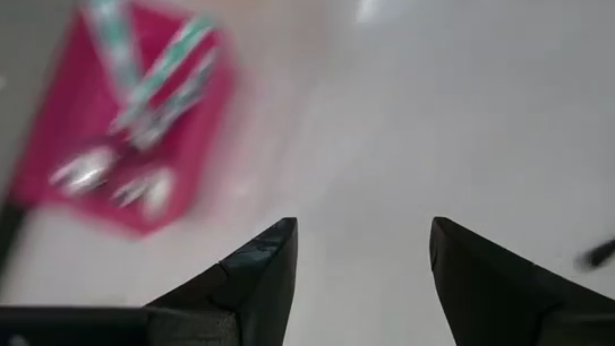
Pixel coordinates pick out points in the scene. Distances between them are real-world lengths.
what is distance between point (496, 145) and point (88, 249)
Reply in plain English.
Point (88, 249) lies at a distance from point (496, 145) of about 16.2 in.
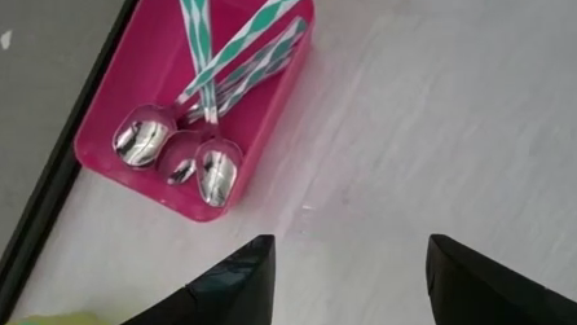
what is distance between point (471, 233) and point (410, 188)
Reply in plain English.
Point (410, 188) lies at a distance from point (471, 233) of about 2.5 in.
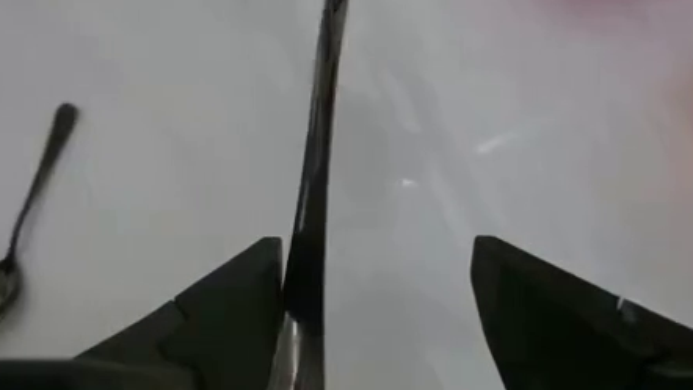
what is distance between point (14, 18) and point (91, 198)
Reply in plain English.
Point (91, 198) lies at a distance from point (14, 18) of about 6.8 in.
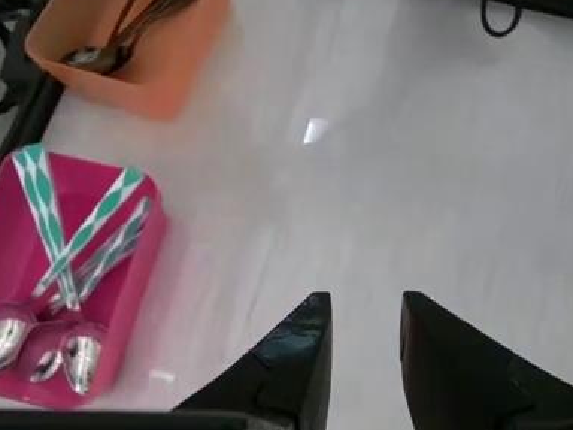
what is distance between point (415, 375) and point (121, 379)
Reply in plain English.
Point (121, 379) lies at a distance from point (415, 375) of about 14.6 in.
